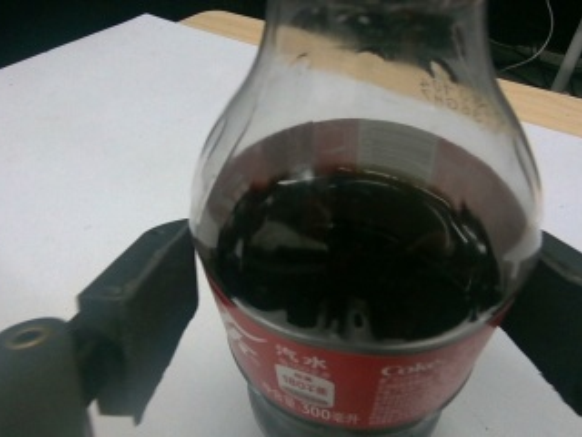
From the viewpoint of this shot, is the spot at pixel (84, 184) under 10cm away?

no

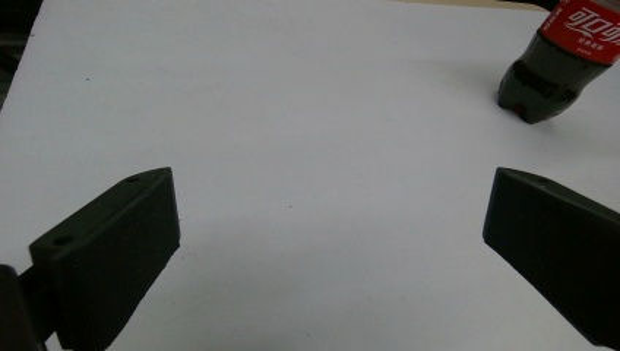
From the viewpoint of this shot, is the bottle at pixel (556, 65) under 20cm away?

no

